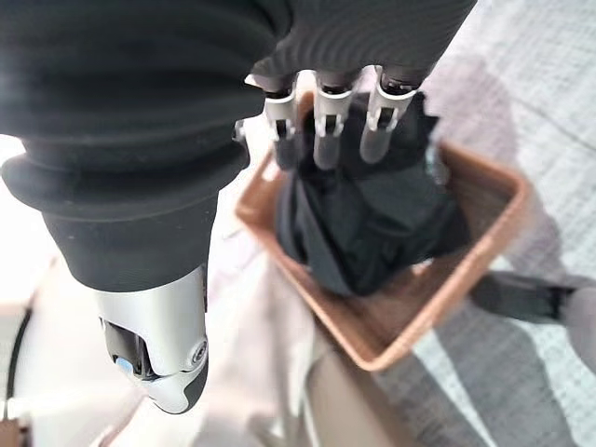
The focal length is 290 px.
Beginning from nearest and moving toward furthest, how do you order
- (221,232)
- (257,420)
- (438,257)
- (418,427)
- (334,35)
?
(334,35), (257,420), (438,257), (418,427), (221,232)

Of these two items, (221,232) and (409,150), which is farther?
(221,232)

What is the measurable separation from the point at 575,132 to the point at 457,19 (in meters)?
0.561

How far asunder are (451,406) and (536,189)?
0.382 meters

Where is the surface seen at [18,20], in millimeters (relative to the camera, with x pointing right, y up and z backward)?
(-36, 29, -37)

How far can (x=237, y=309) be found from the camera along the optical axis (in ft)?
1.416

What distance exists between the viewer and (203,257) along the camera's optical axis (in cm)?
6.1

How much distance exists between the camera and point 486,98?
21.60 inches

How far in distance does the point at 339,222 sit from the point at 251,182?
0.240 meters

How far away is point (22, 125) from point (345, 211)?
34.3 centimetres

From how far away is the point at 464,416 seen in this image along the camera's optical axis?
46.6 cm

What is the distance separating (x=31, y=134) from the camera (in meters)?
0.040

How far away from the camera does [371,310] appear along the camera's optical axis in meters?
0.460

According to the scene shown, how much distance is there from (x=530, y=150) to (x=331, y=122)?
0.521 meters

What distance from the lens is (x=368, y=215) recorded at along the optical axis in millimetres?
361

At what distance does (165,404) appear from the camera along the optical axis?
0.073m

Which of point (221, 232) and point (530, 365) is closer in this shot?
point (530, 365)

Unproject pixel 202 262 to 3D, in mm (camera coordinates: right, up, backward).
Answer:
(-18, -6, -61)

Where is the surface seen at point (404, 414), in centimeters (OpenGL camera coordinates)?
(21.0, -31.9, -51.8)

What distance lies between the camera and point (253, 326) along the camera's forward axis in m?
0.407

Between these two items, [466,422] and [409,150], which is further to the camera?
[466,422]

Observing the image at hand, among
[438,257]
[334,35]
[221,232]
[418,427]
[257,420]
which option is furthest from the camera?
[221,232]

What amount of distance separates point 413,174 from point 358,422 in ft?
0.999
